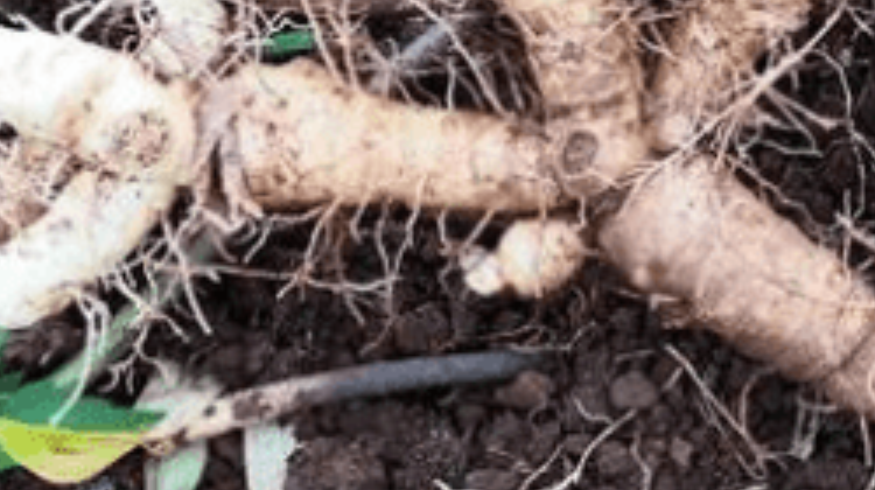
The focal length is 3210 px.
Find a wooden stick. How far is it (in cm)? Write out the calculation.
Location: (330, 393)
Endpoints: (145, 435), (537, 358)
Size in the image = sqrt((537 - 145)^2 + (435 - 358)^2) = 399 px
Physical size: about 5.8 cm
Depth = focal length * physical size / size in the image = 3210 * 5.8 / 399 = 46.7 cm
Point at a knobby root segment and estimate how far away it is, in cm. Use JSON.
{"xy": [859, 362], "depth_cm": 45.7}
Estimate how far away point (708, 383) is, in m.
0.473
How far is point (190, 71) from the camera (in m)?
0.448
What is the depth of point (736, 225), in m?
0.454
